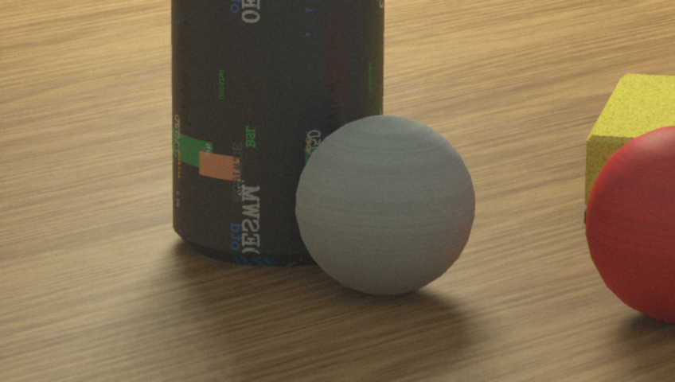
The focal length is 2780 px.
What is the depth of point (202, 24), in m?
0.892
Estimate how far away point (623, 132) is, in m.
0.955
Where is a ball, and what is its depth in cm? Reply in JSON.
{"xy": [385, 204], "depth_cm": 84.8}
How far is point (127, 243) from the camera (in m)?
0.935
